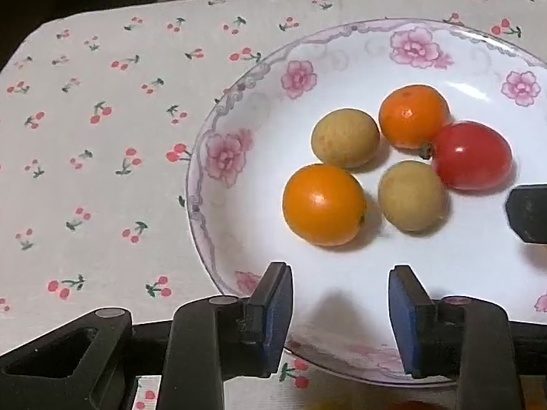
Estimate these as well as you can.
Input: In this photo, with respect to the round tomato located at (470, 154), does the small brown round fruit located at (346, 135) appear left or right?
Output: left
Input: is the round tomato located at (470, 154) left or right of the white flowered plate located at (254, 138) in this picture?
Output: right
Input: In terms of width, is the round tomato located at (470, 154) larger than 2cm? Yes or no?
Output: yes
